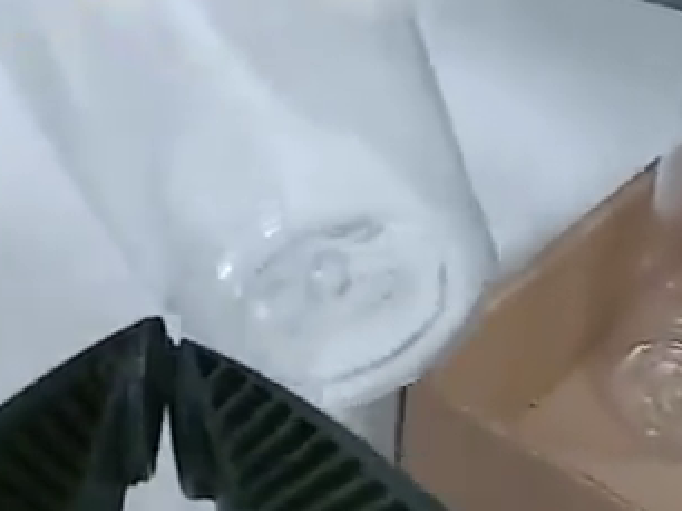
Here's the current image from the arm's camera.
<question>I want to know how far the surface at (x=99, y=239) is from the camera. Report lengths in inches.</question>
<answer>13.8</answer>
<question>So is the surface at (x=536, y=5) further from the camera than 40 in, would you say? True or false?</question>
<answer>false</answer>
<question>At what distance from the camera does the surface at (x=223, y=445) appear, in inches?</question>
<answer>4.4</answer>
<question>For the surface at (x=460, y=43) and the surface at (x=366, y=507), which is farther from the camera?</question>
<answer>surface at (x=460, y=43)</answer>
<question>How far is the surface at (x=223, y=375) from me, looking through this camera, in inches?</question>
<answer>5.0</answer>
